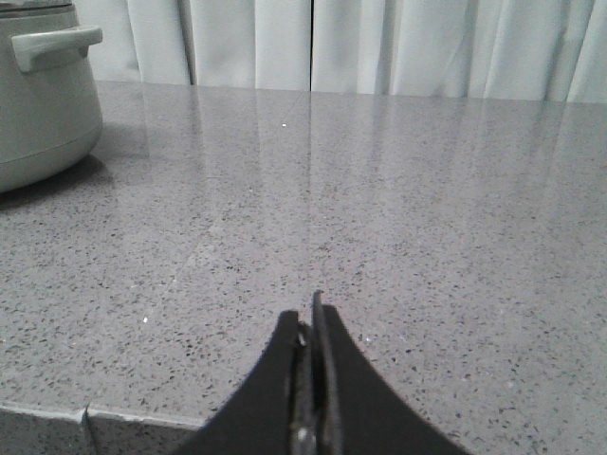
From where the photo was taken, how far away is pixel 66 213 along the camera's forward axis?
352 mm

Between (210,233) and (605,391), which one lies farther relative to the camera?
(210,233)

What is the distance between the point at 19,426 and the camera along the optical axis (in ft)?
0.638

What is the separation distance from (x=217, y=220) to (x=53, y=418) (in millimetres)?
179

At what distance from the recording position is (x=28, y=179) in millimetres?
365

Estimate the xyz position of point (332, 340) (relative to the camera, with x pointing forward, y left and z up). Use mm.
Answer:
(94, -6, -25)

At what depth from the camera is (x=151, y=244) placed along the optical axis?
31.4cm

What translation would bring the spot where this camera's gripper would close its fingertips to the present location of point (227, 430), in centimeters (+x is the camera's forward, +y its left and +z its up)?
(-4.9, 1.3, 0.1)

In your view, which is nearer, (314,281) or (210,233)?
(314,281)

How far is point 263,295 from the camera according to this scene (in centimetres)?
26.6

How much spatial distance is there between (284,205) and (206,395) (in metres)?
0.192

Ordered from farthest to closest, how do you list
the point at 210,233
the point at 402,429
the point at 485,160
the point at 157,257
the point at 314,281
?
the point at 485,160 > the point at 210,233 > the point at 157,257 > the point at 314,281 > the point at 402,429

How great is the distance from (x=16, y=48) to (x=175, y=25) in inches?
17.44

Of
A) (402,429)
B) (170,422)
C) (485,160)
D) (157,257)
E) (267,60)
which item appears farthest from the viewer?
(267,60)

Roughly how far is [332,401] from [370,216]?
0.939ft

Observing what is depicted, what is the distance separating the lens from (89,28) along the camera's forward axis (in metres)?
0.355

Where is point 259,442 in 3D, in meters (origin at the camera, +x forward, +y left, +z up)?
(0.064, 0.006, -0.031)

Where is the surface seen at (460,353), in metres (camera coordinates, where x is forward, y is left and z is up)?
(0.227, -0.077, -0.066)

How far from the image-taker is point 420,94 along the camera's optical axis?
73.2 centimetres

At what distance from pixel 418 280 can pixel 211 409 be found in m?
0.144

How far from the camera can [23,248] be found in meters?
0.307

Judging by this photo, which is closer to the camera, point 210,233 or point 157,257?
point 157,257

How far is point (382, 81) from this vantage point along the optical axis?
0.737 metres

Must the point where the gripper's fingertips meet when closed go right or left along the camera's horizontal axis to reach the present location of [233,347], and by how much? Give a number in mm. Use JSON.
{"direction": "left", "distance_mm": 36}

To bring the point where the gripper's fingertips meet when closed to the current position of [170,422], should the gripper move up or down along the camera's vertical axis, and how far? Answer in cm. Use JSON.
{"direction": "down", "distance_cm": 5.1}

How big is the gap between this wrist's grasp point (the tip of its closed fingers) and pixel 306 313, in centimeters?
13.7
